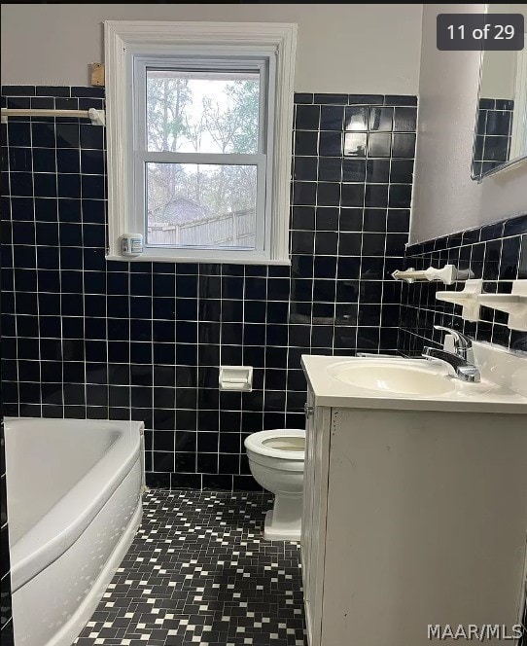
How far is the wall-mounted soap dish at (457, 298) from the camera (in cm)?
155.2
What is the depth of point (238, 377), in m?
2.535
